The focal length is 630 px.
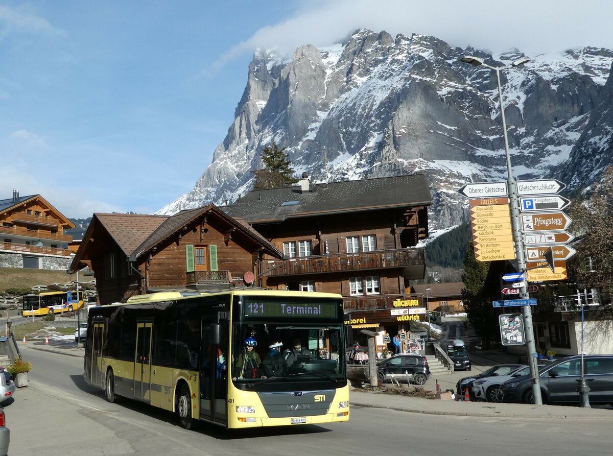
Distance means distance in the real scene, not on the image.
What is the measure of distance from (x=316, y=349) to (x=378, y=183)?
3499 cm

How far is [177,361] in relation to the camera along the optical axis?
14.4m

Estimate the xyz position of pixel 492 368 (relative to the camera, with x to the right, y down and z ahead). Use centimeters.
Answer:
(711, 539, 2397)

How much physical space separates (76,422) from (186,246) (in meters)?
22.1

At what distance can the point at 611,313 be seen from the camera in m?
36.8

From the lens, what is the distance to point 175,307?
1496cm

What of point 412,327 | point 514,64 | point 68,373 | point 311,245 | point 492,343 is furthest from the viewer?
point 412,327

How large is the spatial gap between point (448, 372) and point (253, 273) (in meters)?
13.2

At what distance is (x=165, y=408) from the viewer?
14.8 metres

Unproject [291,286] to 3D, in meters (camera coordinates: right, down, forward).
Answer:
(-1.02, 4.08, 43.94)

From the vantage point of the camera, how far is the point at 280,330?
12602mm

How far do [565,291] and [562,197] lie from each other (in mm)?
23721

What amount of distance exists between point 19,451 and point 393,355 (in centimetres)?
2600

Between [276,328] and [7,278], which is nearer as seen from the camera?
[276,328]

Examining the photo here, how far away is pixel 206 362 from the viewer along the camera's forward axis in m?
13.0

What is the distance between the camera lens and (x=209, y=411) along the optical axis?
41.7 ft

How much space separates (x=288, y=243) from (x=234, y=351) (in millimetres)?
32745

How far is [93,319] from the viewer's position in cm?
2167

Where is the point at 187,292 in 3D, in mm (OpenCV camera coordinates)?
(-3110, 1692, 16359)

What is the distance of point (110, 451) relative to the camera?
10945mm

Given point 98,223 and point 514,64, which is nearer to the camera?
point 514,64

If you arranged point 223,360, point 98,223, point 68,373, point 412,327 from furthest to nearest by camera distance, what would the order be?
point 412,327 > point 98,223 > point 68,373 > point 223,360
